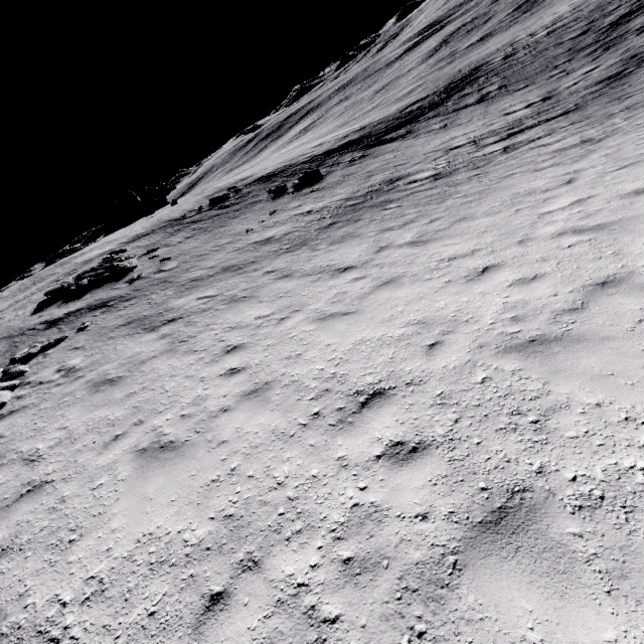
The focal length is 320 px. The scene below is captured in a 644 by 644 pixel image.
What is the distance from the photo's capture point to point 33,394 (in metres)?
8.81

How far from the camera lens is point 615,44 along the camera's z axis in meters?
19.4

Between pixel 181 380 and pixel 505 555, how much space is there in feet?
21.2

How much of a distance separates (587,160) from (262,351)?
12.2 m

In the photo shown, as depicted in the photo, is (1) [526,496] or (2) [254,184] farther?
(2) [254,184]

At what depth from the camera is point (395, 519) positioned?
310 cm

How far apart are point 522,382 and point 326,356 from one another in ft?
10.4

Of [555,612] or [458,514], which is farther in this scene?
[458,514]

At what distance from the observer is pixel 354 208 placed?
15.9 meters

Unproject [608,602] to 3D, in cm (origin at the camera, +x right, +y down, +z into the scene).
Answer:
(190, 186, 214)

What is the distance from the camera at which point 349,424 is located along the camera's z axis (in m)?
4.41

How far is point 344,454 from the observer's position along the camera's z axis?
401 centimetres

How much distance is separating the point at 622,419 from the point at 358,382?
3.05 meters

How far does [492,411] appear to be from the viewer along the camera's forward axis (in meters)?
3.77

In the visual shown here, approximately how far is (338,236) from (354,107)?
168 ft

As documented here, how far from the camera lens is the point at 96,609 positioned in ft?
11.1

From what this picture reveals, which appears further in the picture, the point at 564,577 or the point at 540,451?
the point at 540,451

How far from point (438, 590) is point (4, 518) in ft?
21.4

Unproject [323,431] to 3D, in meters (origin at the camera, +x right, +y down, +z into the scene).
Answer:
(0.02, 1.51, 4.46)

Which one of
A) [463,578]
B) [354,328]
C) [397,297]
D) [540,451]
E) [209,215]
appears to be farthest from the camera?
[209,215]

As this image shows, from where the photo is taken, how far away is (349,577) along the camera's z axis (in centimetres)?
282

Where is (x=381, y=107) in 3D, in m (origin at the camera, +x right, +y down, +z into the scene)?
(7.20, -25.83, 38.72)

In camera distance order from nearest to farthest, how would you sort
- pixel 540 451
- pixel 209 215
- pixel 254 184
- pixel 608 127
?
1. pixel 540 451
2. pixel 608 127
3. pixel 209 215
4. pixel 254 184
